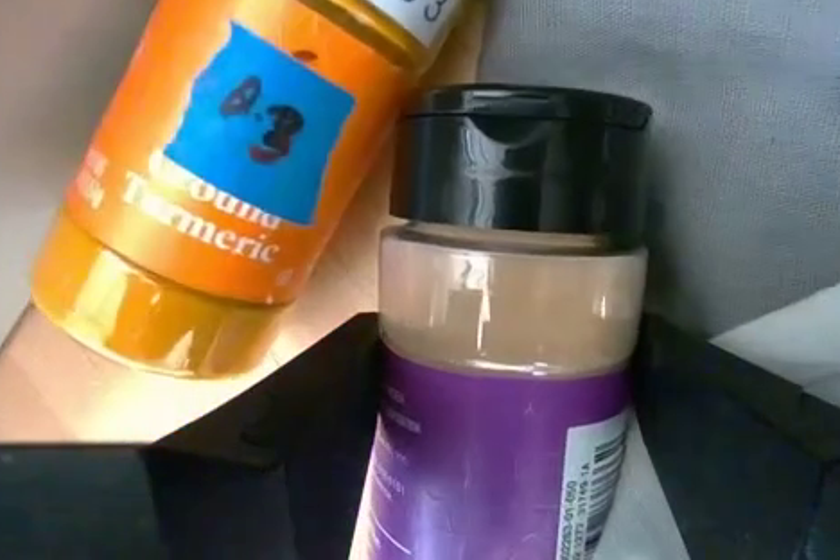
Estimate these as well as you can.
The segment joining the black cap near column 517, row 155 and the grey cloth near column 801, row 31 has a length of 5.2 cm.
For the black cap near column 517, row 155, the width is 2.0 cm.
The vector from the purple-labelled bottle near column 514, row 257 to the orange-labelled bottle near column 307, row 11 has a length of 4.7 cm.
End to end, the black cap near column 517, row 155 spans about 3.7 cm.
